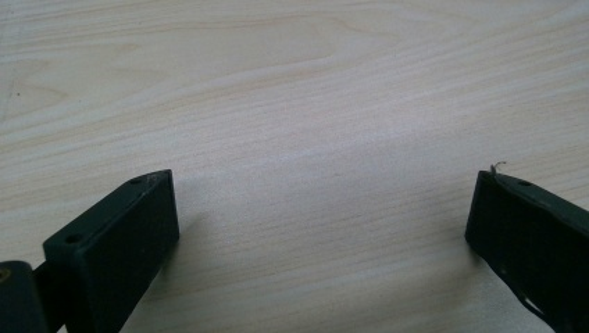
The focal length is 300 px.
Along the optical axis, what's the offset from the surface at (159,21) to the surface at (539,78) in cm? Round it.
roughly -2 cm
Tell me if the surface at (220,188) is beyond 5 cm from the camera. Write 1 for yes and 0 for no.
1
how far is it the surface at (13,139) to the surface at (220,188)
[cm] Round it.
roughly 9 cm
